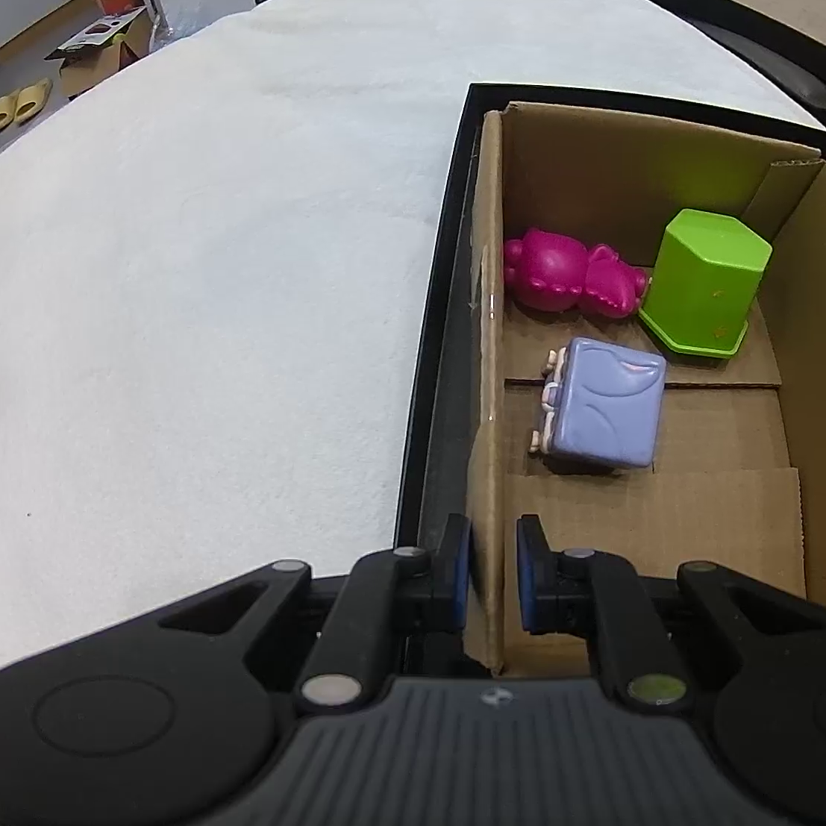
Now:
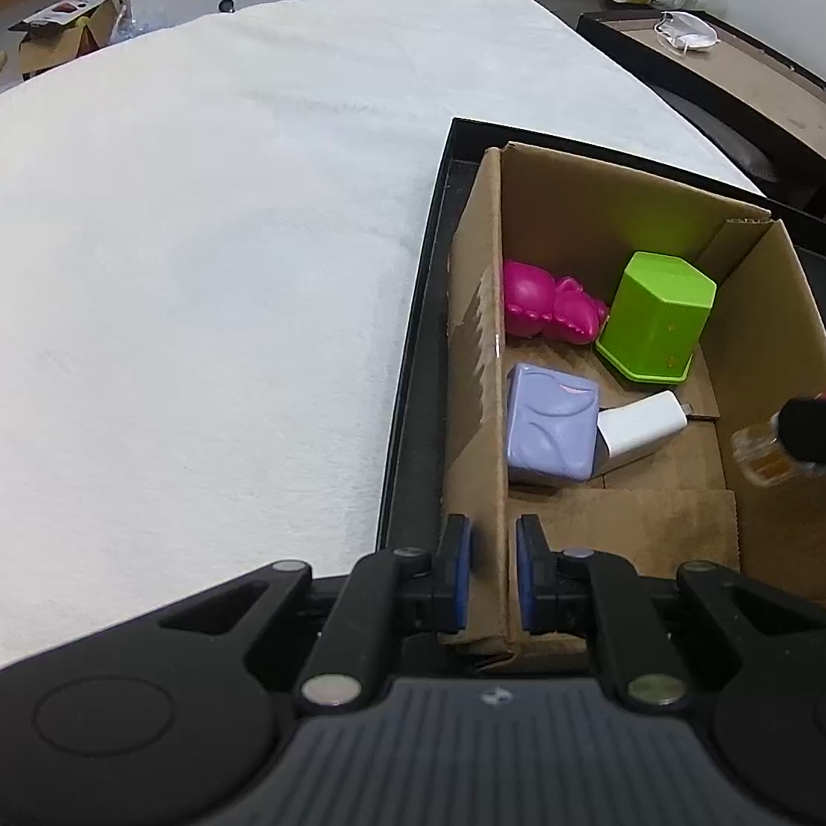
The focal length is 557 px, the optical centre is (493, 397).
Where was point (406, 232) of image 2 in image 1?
[431, 206]
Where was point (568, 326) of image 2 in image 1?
[600, 299]
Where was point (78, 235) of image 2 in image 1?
[110, 253]
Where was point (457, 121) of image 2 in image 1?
[473, 87]
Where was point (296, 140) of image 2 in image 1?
[317, 126]
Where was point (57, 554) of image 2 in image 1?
[105, 566]
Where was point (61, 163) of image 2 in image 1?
[91, 184]
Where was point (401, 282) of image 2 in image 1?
[430, 261]
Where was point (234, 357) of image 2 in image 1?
[262, 359]
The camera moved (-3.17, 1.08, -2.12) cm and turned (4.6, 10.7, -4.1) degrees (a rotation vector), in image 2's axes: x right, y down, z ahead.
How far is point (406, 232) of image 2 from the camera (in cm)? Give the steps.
In image 1: (431, 206)
Lens distortion: too large to triangulate
Estimated depth ≈ 32.5 cm
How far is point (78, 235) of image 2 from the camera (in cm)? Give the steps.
In image 1: (110, 253)
Lens distortion: too large to triangulate
Estimated depth ≈ 27.3 cm
